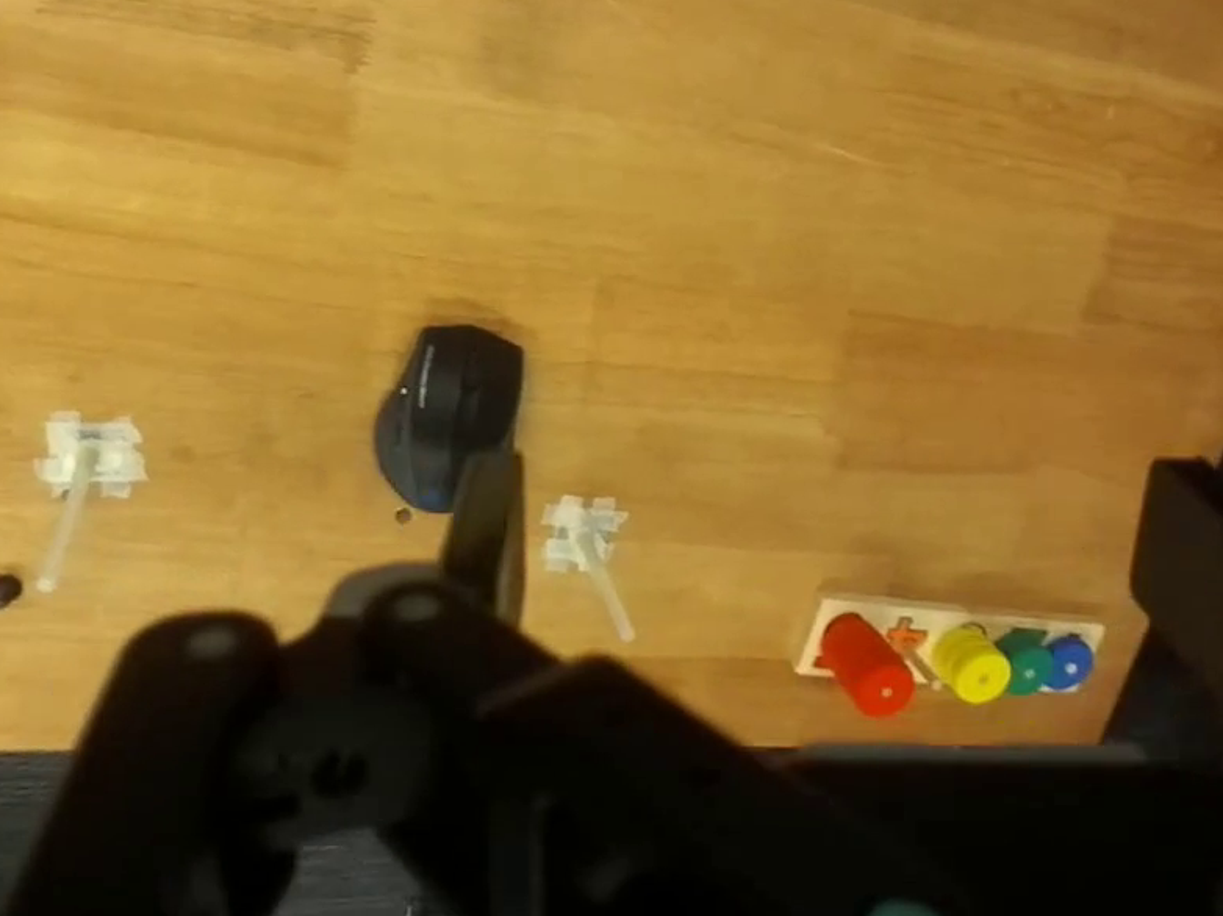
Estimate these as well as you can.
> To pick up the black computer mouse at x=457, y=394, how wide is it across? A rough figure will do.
61mm.
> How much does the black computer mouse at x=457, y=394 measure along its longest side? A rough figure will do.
98mm.
